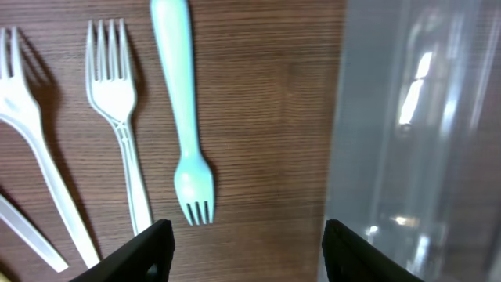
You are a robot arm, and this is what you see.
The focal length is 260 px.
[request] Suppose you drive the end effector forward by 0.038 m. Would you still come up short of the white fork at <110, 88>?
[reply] yes
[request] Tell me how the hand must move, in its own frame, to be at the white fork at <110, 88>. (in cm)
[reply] 8.7 left, 3.3 up, 8.5 forward
